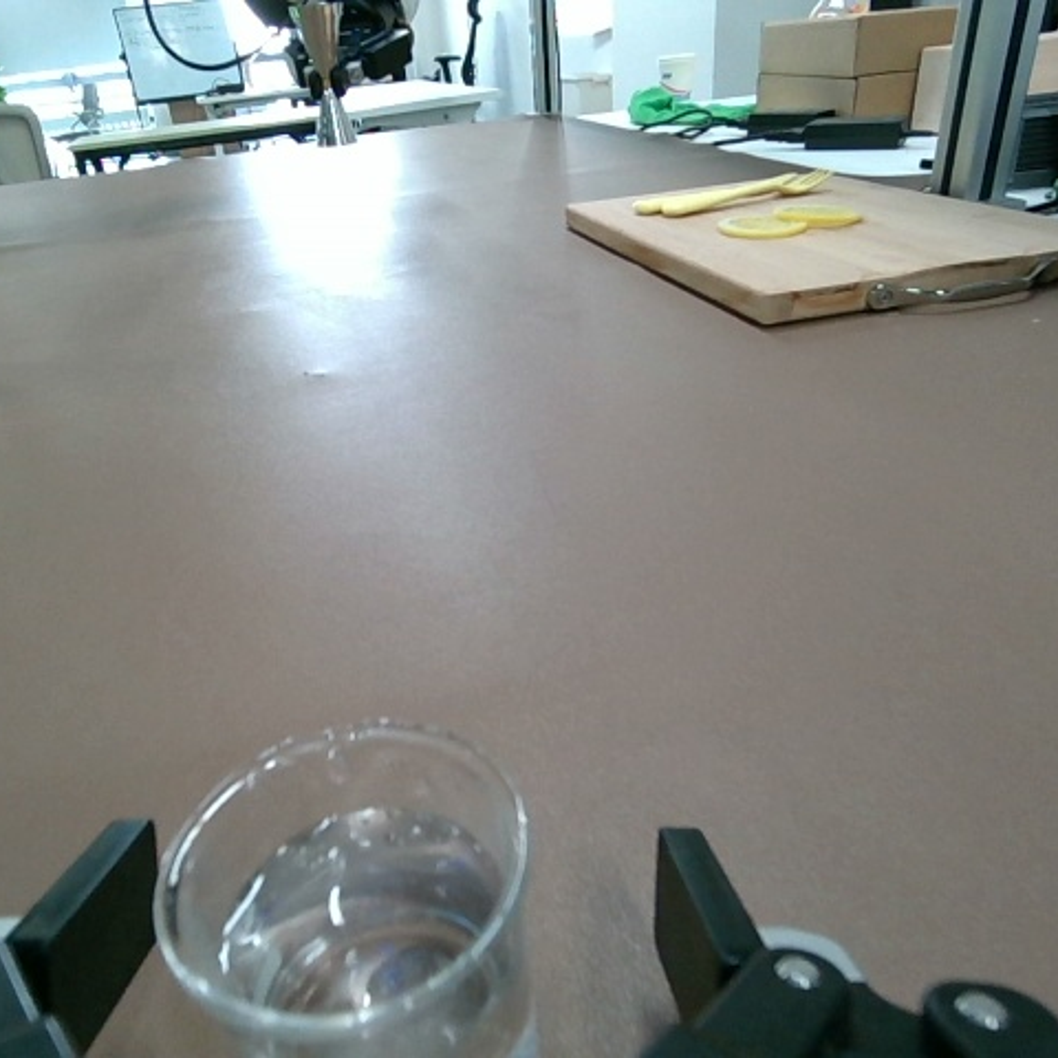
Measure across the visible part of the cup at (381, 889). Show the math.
Actual span ≈ 6.5 cm
Opposite edges: (157, 889), (523, 889)
Span in pixels = 523 - 157 = 366 px
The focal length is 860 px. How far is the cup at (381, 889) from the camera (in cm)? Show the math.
Depth = focal length * actual span / span in pixels = 860 * 6.5 / 366 = 15.3 cm
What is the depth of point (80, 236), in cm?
93.6
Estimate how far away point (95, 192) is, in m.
1.274
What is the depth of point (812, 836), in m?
0.174
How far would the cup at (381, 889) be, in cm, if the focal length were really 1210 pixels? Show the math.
Depth = focal length * actual span / span in pixels = 1210 * 6.5 / 366 = 21.5 cm
